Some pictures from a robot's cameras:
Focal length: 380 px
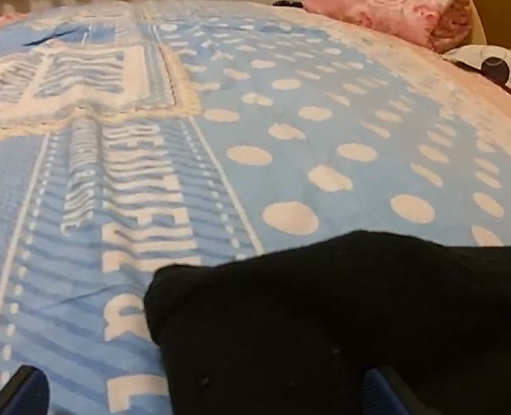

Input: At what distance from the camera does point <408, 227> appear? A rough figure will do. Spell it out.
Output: twenty-two centimetres
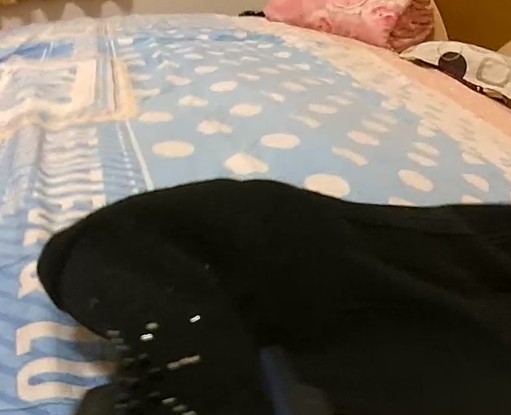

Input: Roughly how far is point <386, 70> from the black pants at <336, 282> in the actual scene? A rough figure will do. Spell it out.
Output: seventy-two centimetres
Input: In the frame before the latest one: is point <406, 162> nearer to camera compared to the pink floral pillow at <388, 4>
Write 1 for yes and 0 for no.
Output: 1
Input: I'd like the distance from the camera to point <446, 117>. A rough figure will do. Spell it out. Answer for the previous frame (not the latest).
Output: forty-four centimetres
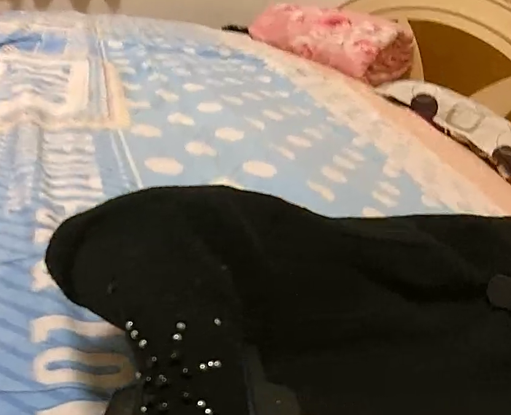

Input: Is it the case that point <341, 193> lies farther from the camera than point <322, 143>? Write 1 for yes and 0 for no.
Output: 0
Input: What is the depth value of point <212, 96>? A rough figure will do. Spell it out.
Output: fifty centimetres
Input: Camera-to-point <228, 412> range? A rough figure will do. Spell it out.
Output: eight centimetres
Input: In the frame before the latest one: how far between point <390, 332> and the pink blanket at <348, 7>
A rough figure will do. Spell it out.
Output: one hundred twenty-five centimetres
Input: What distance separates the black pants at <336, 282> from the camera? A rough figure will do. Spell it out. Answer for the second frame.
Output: thirteen centimetres
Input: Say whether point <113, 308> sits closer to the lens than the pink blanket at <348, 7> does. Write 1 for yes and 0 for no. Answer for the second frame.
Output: 1
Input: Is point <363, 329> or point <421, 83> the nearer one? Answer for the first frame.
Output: point <363, 329>
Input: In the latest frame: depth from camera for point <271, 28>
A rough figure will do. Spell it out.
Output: one hundred thirty-two centimetres
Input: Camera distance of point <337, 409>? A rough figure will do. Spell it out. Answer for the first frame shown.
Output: nine centimetres
